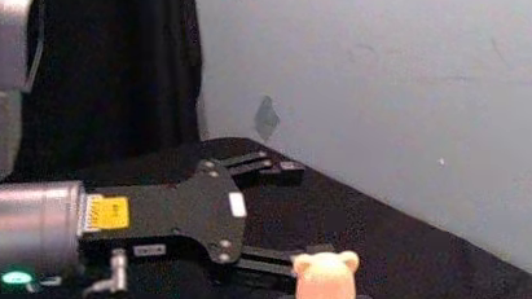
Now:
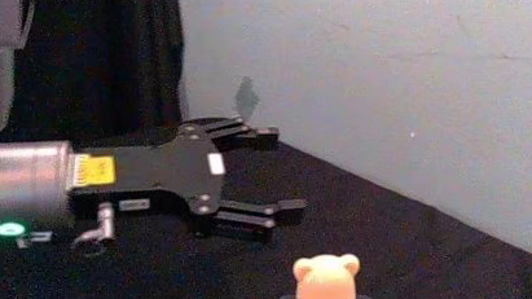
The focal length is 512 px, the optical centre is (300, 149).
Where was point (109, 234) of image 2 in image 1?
[122, 285]
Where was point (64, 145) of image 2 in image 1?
[75, 186]
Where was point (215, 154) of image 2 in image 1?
[236, 193]
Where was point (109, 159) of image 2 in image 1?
[123, 201]
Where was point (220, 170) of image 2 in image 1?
[242, 211]
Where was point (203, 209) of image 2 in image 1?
[224, 257]
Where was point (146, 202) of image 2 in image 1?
[162, 248]
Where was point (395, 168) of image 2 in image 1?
[422, 196]
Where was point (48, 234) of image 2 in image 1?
[59, 279]
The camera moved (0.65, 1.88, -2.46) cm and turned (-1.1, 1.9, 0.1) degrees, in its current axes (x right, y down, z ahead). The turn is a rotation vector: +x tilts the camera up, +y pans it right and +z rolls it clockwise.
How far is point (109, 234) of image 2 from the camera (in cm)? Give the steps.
In image 1: (122, 285)
Lens distortion: small
With the camera's turn undone = (122, 285) rotated by (1.1, -1.9, -0.1) degrees = (104, 276)
Disparity in y = 276 - 234 = 42 px
Pixels from centre = 276 - 149 = 127 px
Depth = (focal length * move down - pixels from centre * move ahead) / disparity = (512 * 1.88 - 127 * (-2.46)) / 42 = (962.56 - (-312.42)) / 42 = 1274.98 / 42 = 30.4 cm
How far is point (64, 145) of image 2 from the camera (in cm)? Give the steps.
In image 1: (75, 186)
Lens distortion: small
With the camera's turn undone = (75, 186) rotated by (1.1, -1.9, -0.1) degrees = (55, 177)
Disparity in y = 177 - 145 = 32 px
Pixels from centre = 177 - 149 = 28 px
Depth = (focal length * move down - pixels from centre * move ahead) / disparity = (512 * 1.88 - 28 * (-2.46)) / 32 = (962.56 - (-68.88)) / 32 = 1031.44 / 32 = 32.2 cm
